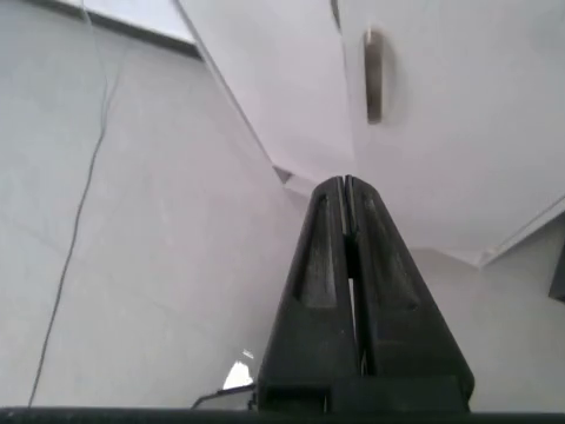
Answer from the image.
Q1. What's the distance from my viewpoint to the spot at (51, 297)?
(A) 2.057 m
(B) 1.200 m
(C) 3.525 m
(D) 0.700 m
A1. (B) 1.200 m

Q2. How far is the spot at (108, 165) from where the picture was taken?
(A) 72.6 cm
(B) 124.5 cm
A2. (B) 124.5 cm

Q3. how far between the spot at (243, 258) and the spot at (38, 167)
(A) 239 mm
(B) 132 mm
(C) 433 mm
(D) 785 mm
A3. (D) 785 mm

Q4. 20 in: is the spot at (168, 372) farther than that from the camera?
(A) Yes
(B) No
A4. (A) Yes

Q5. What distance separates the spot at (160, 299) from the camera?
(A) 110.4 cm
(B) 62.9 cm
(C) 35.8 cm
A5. (A) 110.4 cm

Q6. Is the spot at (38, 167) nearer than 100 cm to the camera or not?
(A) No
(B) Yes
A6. (A) No

